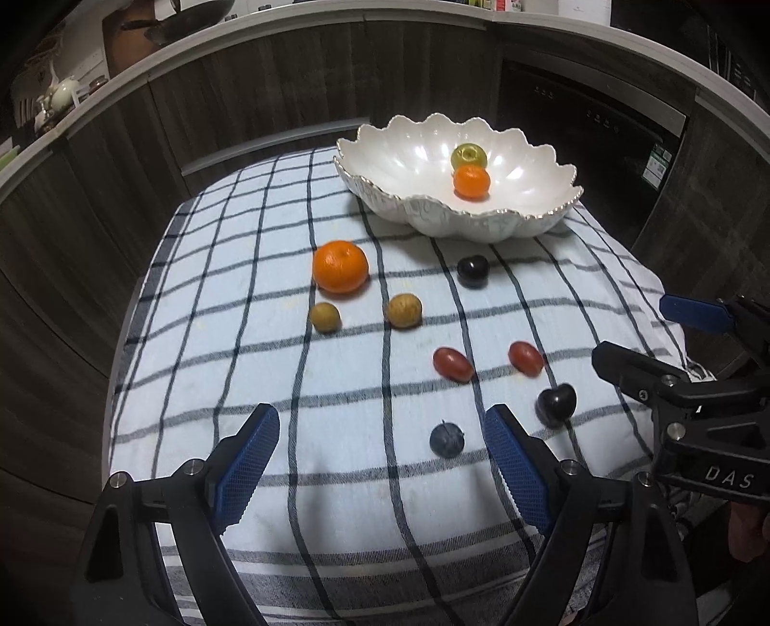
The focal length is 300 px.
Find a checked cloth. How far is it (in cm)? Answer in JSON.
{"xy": [250, 307], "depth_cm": 24.3}
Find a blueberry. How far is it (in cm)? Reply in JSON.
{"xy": [447, 438], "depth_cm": 16.3}
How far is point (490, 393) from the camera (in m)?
0.19
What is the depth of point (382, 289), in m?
0.25
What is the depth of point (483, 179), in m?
0.29
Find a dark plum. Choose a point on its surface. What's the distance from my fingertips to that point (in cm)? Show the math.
Where the fingertips would meet: at (380, 404), depth ≈ 13.1 cm
Dark plum: at (472, 271), depth ≈ 23.7 cm
Ahead = object depth − fingertip depth = 23.7 − 13.1 = 10.6 cm
Right of the fingertips ≈ 7.7 cm
Down from the fingertips ≈ -8.2 cm
Total distance = √(ahead² + right² + down²) = √(10.6² + 7.7² + (-8.2)²) = 15.5 cm
